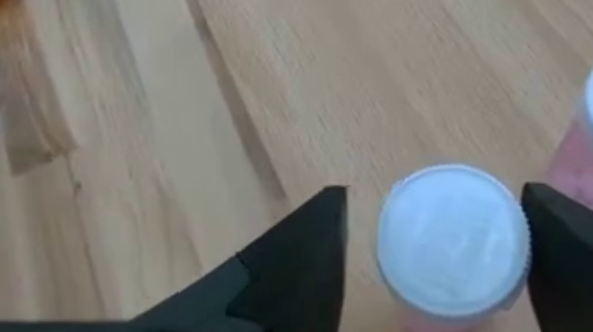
1. Distance between end-effector fingertips and the pink bottle (centimetres)?
1.8 cm
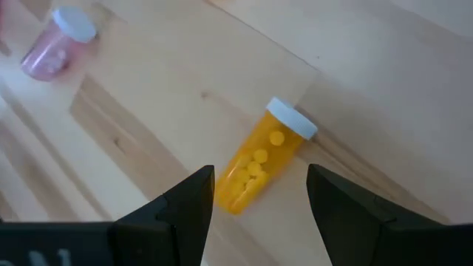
2. Distance between end-effector fingertips and the pink bottle seen at column 58, row 43?
[A] 19.5 cm
[B] 34.4 cm
A
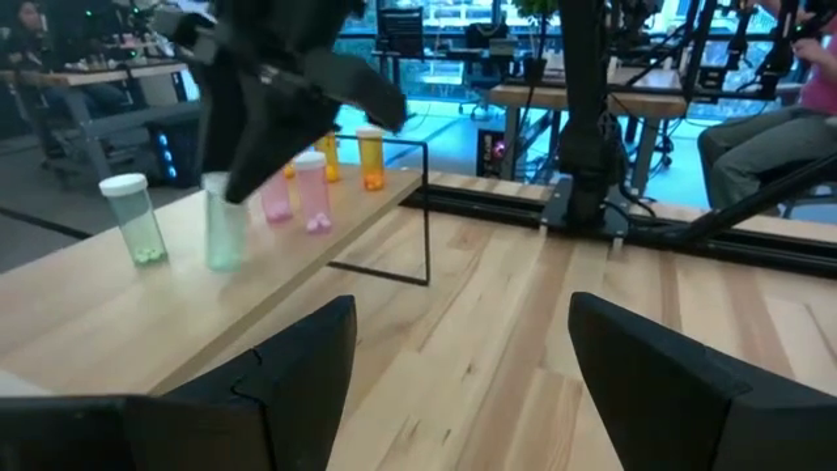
3. Distance between end-effector fingertips and the teal-green medicine bottle seen at column 225, row 225?
[A] 72.0 cm
[B] 38.9 cm
[C] 21.0 cm
C
